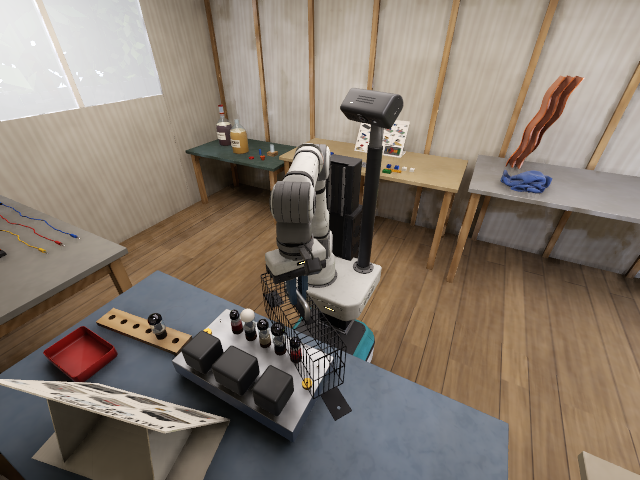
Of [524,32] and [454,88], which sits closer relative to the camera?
[524,32]

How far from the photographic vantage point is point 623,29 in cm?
181.9

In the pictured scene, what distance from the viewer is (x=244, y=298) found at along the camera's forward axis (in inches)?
87.68

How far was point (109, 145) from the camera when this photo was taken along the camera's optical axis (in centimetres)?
252.5

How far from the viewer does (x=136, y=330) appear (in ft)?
3.36

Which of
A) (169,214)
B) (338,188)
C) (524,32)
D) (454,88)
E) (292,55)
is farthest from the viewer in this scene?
(169,214)

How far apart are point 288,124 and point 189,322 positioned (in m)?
2.61

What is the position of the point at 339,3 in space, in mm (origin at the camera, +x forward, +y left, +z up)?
(2439, -156, 1892)

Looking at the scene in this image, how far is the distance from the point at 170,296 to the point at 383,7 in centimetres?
252.1

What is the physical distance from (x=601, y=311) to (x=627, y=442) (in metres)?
0.97

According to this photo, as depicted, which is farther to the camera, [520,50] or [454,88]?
[454,88]

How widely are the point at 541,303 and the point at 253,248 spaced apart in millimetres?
2291

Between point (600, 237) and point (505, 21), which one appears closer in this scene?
point (505, 21)

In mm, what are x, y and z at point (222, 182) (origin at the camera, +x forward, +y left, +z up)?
(3790, 1212, 715)

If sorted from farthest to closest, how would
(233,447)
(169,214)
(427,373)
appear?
1. (169,214)
2. (427,373)
3. (233,447)

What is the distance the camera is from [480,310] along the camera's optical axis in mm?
2130

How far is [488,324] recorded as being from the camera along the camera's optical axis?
202.7cm

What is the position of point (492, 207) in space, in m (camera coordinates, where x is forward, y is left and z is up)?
(2.663, -1.507, 0.284)

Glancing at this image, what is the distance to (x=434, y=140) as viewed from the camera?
2.61 metres

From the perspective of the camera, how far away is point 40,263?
1256 mm

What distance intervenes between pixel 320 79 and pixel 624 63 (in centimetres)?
212.9

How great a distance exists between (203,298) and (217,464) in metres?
0.58

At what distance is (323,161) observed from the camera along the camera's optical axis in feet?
2.46
